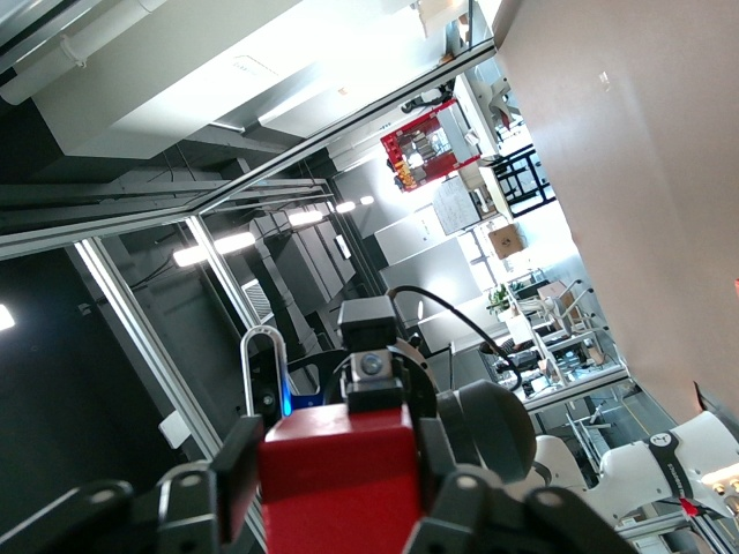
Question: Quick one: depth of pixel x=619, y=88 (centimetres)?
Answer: 70.8 cm

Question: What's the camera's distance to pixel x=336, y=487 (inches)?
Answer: 5.4 in

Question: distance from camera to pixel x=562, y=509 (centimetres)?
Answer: 10.2 cm

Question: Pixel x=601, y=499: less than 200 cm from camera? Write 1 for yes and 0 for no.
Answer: 1

